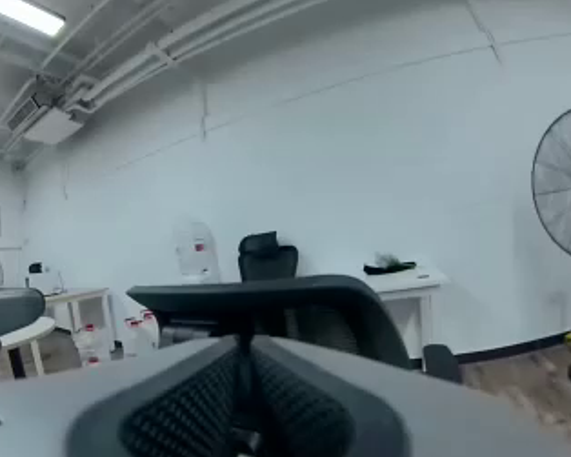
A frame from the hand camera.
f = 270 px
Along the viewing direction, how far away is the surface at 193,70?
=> It's about 93.6in away.
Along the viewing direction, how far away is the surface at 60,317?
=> It's about 124.4in away.
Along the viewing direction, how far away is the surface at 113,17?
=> It's about 78.0in away.
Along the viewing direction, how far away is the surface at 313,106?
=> It's about 79.0in away.
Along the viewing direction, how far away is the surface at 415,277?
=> It's about 55.2in away.
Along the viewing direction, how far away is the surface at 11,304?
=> It's about 5.5in away.
